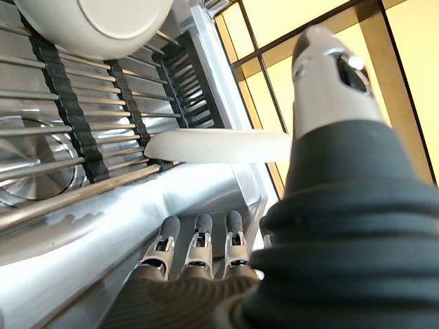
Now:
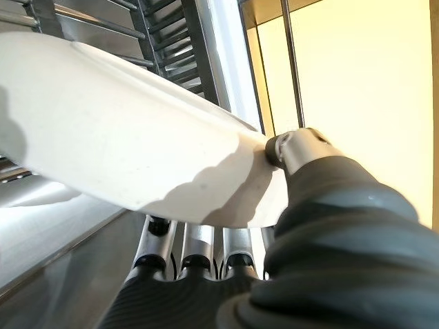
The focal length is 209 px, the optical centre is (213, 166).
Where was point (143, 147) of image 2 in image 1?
[203, 156]
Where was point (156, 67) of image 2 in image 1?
[182, 117]
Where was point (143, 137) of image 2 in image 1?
[202, 152]
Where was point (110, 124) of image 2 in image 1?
[189, 147]
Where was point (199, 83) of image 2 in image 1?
[212, 123]
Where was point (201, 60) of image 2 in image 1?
[212, 109]
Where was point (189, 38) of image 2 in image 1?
[203, 97]
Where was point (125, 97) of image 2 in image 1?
[193, 136]
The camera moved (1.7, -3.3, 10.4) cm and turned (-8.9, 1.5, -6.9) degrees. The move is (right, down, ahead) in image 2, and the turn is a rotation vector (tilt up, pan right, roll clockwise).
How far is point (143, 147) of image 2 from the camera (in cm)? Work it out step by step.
Same point in image 1: (203, 156)
Lens distortion: small
Without the rotation = (203, 156) rotated by (8.9, -1.5, 6.9) degrees = (201, 121)
Shift in x = 201 - 143 = 58 px
Pixels from centre = 201 - 213 = -12 px
Depth = (focal length · move right - pixels from centre · move ahead) / shift = (209 · 1.7 - (-12) · 10.4) / 58 = (355.3 - (-124.8)) / 58 = 480.1 / 58 = 8.3 cm
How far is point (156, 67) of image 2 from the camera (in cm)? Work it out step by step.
Same point in image 1: (182, 117)
Lens distortion: small
Without the rotation = (182, 117) rotated by (8.9, -1.5, 6.9) degrees = (183, 77)
Shift in x = 183 - 156 = 27 px
Pixels from centre = 183 - 213 = -30 px
Depth = (focal length · move right - pixels from centre · move ahead) / shift = (209 · 1.7 - (-30) · 10.4) / 27 = (355.3 - (-312)) / 27 = 667.3 / 27 = 24.7 cm
